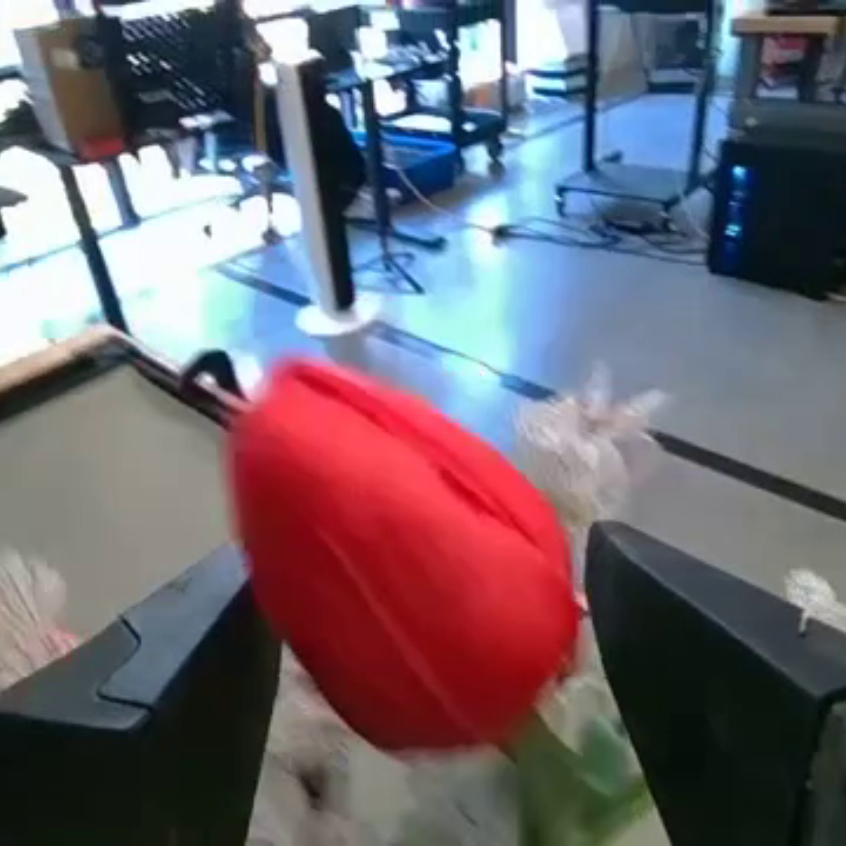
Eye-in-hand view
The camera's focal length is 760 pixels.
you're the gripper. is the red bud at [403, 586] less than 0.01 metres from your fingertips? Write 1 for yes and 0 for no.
0
